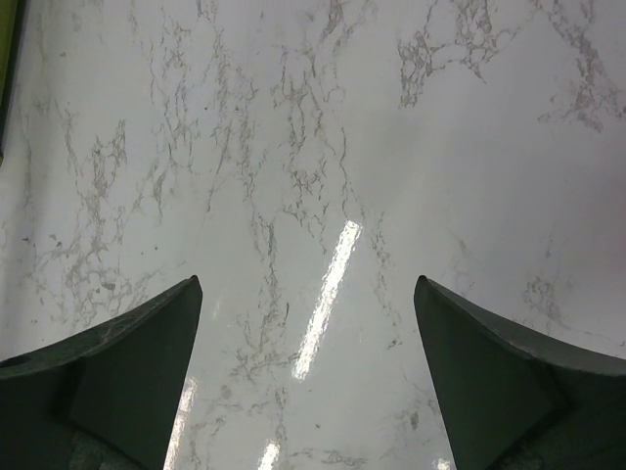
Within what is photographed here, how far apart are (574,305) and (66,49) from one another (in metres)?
0.587

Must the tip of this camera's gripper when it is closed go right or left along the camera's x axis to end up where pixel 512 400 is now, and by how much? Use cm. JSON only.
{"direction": "right", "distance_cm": 4.4}

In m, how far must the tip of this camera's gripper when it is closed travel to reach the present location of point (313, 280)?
0.160

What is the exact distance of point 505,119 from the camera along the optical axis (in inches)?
9.46

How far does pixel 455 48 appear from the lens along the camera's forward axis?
0.832 ft

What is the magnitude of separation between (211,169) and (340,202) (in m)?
0.136

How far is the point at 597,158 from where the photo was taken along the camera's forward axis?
8.59 inches

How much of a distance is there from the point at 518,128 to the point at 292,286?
198 millimetres

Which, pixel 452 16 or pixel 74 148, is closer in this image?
pixel 452 16

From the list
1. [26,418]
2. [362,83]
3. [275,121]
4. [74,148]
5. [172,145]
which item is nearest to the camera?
[26,418]

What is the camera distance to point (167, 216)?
38.7cm

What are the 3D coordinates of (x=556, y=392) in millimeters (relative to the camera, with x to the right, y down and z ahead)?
(42, 27, 65)

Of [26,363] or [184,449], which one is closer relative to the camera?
[26,363]

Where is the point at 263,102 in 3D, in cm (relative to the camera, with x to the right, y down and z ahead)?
(-4.1, -11.5, 32.9)

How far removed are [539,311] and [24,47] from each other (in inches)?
26.32

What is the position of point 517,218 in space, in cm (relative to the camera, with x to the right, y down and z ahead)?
(13.0, -1.1, 23.8)

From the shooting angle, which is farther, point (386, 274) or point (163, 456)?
point (386, 274)

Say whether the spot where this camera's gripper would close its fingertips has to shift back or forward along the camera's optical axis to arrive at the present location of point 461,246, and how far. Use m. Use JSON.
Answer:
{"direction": "forward", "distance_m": 0.105}

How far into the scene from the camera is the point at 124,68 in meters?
0.416

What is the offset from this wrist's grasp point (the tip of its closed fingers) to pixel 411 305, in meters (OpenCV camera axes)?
(0.073, 0.028, 0.122)

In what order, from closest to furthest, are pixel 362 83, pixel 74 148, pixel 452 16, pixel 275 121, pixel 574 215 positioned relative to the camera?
pixel 574 215, pixel 452 16, pixel 362 83, pixel 275 121, pixel 74 148

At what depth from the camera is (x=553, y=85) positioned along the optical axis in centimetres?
22.8

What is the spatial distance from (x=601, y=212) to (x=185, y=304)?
23.0cm

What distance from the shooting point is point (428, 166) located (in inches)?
10.38

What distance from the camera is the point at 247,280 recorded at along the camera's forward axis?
340mm

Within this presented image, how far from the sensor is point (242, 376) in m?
0.345

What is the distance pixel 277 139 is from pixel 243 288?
0.134 meters
